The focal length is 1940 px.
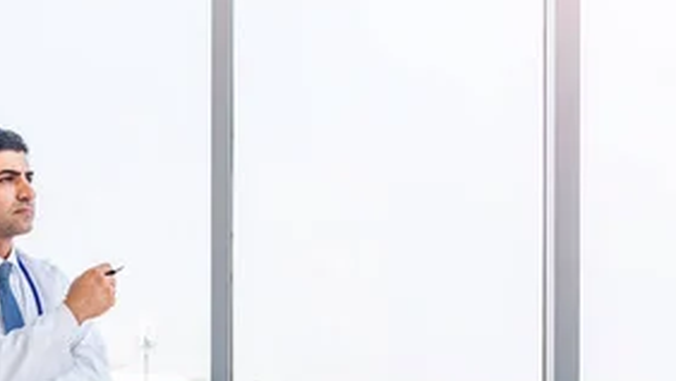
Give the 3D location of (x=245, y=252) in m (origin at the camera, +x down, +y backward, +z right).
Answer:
(0.14, -4.35, -0.21)

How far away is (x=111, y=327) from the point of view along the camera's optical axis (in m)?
4.31

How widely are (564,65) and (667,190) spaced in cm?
36

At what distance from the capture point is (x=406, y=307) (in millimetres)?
4362

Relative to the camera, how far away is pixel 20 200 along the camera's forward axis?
12.7ft

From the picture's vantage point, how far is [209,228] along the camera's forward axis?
4.34 m

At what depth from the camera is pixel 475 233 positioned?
4396mm

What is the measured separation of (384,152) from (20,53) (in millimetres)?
855

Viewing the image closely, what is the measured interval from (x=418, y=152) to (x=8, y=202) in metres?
1.00

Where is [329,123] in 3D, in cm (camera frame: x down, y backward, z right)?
(-15, -439, -2)

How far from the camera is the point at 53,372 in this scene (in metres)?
3.73

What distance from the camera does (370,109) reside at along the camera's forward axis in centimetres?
441

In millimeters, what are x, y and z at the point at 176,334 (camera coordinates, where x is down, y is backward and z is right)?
(321, -4316, -360)

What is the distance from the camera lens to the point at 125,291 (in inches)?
170

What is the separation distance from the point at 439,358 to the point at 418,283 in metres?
0.17

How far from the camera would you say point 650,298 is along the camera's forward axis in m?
4.40

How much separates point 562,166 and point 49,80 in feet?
3.82

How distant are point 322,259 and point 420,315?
0.25 meters
